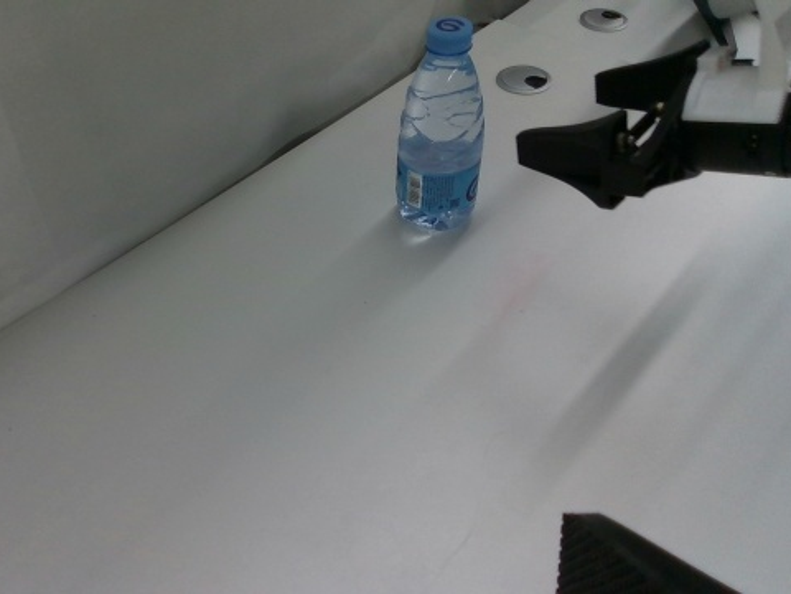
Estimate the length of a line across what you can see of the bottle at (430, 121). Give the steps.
Real size ≈ 6.0 cm
Endpoints: (400, 118), (484, 128)
Size in the image = √((484 − 400)² + (128 − 118)²) = 85 px
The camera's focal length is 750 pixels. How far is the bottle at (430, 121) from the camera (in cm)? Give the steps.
Distance = focal length × real size ÷ size in the image = 750 × 6.0 ÷ 85 = 52.9 cm
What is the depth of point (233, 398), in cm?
50.6
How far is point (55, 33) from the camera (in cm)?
45.2
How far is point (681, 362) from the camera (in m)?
0.49
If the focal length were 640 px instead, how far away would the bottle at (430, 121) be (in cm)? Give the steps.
Distance = focal length × real size ÷ size in the image = 640 × 6.0 ÷ 85 = 45.2 cm
